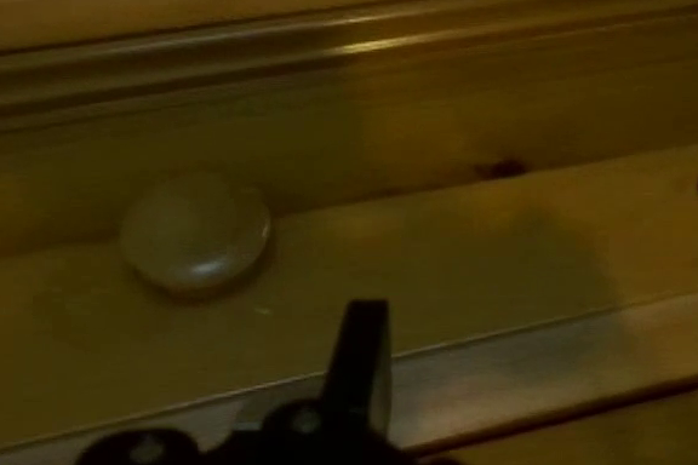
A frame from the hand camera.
the round wooden knob at (198, 222)_width (centimetres) = 4.5
